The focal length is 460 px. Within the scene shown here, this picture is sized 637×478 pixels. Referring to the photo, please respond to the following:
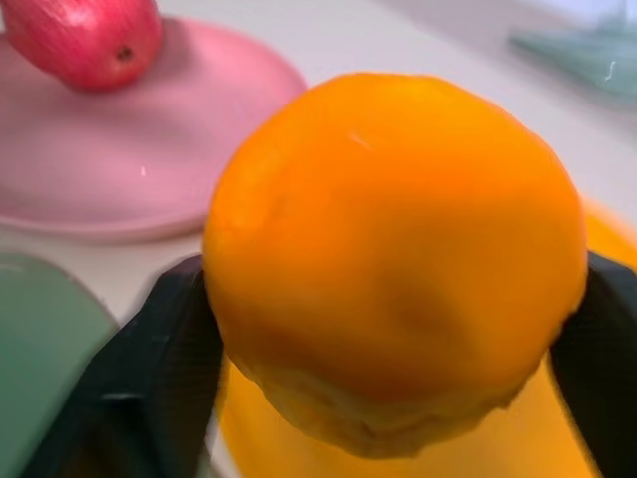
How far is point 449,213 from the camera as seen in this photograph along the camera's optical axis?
63mm

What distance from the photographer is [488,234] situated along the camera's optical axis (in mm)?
63

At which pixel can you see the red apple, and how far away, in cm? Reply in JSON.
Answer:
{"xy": [77, 20], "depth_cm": 23.5}

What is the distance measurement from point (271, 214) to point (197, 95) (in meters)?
0.249

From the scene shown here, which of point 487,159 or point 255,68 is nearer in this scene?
point 487,159

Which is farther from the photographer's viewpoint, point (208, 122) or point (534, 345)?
point (208, 122)

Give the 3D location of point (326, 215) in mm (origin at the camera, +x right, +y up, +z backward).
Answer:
(1, 3, -64)

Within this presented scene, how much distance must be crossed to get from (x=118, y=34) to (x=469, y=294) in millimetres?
255

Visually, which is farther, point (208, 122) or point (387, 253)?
point (208, 122)

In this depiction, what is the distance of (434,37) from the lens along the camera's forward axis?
0.410 m

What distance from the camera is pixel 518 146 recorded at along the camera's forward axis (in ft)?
0.228

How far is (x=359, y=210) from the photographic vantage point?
0.209 feet

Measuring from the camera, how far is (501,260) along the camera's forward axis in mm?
63

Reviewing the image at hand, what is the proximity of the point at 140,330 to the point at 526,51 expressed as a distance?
446 mm

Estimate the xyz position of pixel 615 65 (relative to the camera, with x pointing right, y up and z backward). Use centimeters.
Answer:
(26.1, 15.3, -38.6)

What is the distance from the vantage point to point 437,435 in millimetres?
75

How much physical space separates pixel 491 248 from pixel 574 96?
0.371 m

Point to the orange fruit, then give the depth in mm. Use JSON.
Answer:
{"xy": [395, 256], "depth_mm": 62}

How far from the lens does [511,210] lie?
0.065 metres

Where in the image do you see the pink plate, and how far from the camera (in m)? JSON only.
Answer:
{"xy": [119, 152], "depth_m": 0.243}
